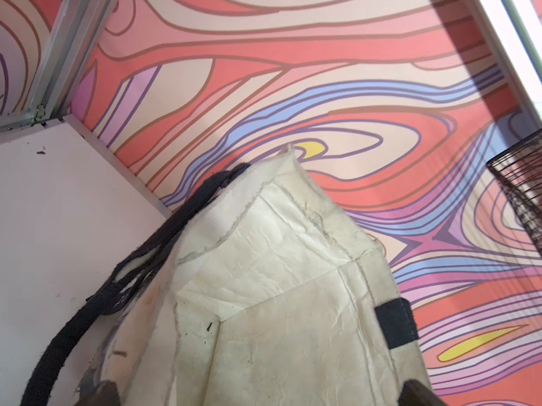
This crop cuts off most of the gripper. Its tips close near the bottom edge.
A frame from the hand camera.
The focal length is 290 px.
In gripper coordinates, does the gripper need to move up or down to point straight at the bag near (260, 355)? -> down
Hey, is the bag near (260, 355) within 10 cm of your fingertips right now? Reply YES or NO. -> NO
